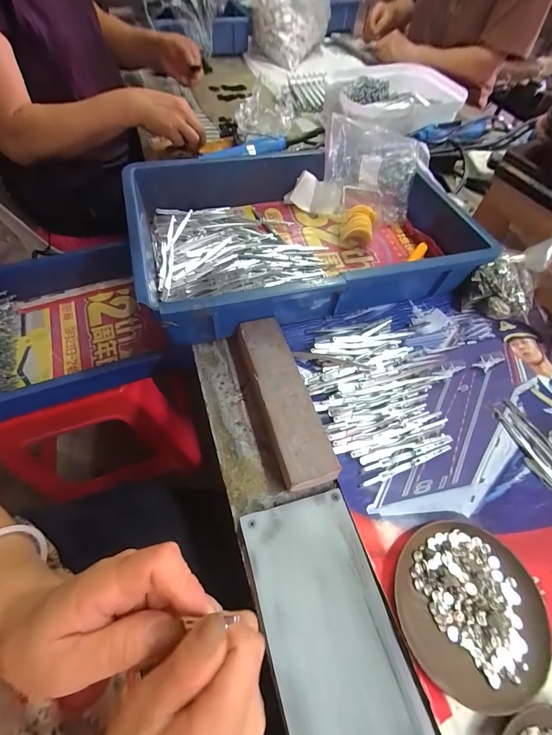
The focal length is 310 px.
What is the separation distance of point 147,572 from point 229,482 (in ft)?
0.421

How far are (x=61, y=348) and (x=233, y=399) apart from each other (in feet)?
1.342

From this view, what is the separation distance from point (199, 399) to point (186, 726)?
84.2 centimetres

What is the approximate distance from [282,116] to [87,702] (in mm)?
806

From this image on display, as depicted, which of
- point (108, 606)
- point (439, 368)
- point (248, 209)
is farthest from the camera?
point (248, 209)

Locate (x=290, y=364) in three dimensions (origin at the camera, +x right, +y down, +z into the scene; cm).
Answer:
(1.6, -0.3, 33.2)

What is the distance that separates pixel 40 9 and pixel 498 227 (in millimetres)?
814

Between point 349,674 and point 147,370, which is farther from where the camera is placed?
point 147,370

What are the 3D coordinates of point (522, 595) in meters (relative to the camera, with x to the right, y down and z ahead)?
(0.202, 0.186, 0.257)

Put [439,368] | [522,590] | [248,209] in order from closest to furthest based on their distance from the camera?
[522,590]
[439,368]
[248,209]

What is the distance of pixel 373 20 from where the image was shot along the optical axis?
2.966 ft

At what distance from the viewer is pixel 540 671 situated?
22.9cm

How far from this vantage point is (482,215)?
19.43 inches

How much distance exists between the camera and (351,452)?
31.1cm

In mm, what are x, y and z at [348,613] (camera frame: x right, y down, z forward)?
(55, 188, 239)

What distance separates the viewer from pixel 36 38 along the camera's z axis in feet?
1.734

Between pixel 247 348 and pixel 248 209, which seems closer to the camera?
pixel 247 348

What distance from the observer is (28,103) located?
1.725ft

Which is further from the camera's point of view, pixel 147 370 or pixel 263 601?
pixel 147 370

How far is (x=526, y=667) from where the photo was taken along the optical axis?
0.230 m

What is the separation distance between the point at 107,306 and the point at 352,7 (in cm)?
135.6

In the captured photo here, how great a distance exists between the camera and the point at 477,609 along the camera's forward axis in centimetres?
24.3

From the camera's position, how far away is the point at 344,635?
232 mm
